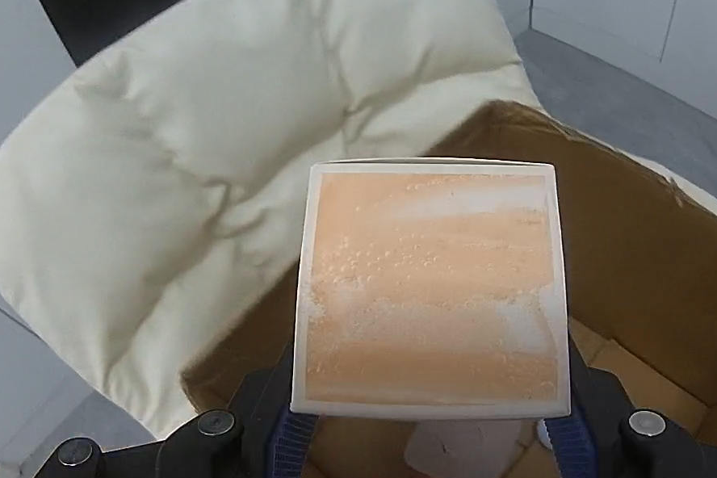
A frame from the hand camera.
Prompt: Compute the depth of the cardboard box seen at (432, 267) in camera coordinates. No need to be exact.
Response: That's 9 centimetres.

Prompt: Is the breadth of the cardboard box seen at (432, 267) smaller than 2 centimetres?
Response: no

